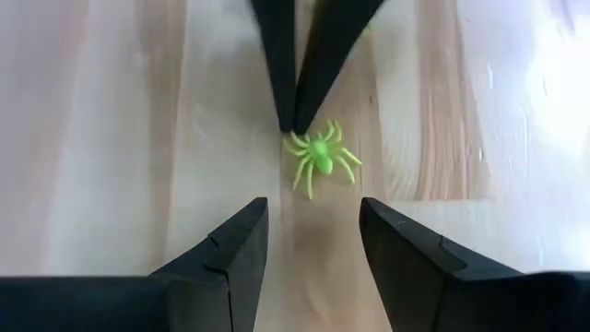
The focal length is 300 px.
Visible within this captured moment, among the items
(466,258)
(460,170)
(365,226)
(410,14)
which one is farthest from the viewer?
(410,14)

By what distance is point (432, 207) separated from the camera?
12.4 centimetres

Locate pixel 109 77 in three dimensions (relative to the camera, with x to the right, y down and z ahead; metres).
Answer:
(-0.085, -0.041, 0.137)

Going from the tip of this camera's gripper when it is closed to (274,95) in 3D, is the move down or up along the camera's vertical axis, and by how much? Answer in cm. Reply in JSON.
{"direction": "up", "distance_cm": 4.5}

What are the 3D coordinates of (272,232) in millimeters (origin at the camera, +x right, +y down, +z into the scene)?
(-8, 27, 120)

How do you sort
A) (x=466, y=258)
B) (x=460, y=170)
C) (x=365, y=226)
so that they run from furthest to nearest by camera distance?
(x=460, y=170)
(x=365, y=226)
(x=466, y=258)

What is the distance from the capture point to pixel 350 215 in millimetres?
123

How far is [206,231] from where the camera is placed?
120 mm

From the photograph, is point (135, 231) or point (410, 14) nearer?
point (135, 231)

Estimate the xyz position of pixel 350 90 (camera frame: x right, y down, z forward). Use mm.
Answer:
(26, -34, 138)

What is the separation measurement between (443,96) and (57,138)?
17.3cm

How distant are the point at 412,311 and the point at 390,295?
12mm

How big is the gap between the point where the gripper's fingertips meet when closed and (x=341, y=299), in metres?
0.034

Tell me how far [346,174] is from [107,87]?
114mm

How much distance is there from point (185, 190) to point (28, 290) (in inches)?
3.61

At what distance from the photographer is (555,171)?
0.424ft

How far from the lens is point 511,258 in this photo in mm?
119

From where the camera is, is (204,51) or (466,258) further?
(204,51)

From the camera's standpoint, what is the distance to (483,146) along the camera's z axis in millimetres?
132

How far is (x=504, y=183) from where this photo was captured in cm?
12.8

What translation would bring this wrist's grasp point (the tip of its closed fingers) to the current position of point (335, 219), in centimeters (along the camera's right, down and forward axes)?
(0.6, 0.3, 1.3)

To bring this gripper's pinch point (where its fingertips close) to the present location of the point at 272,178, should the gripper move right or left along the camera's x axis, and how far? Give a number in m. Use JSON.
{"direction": "left", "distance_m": 0.019}

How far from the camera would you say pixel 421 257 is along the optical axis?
0.069m

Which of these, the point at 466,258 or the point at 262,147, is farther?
the point at 262,147

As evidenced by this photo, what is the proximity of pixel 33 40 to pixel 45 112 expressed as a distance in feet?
0.129

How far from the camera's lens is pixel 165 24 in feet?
0.477

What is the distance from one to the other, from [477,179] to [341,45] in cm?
8.3
